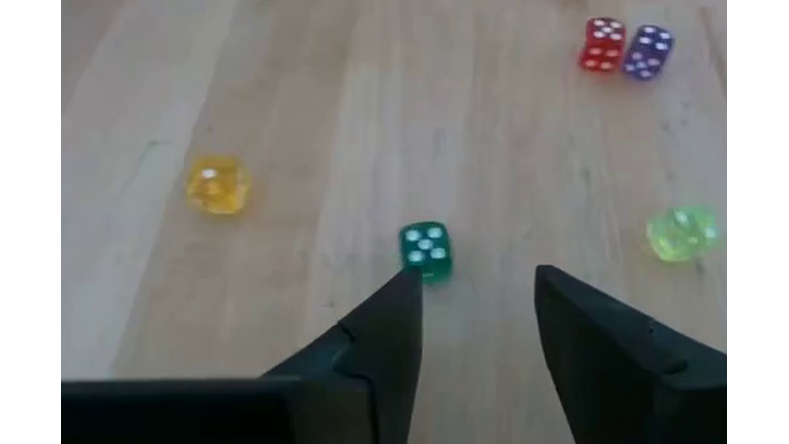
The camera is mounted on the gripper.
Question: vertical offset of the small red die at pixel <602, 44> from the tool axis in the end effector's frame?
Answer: Shift 2.1in up to line up.

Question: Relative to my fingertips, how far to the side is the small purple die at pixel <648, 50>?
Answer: Should be 2.4in to the right.

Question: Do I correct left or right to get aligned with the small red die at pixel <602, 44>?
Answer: The answer is right.

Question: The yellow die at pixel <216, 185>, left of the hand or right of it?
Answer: Left for the yellow die at pixel <216, 185>.

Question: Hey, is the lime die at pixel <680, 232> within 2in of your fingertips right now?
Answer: no

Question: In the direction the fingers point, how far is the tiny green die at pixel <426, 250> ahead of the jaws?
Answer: Looks like 0.4in.

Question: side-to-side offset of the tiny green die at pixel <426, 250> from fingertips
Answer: That's 0.5in to the left.

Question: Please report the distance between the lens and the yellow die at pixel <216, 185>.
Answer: Its depth is about 5.1in.

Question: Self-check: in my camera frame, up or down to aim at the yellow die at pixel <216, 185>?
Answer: Nudge it up.

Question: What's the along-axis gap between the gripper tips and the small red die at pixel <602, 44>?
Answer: Approximately 2.6in.

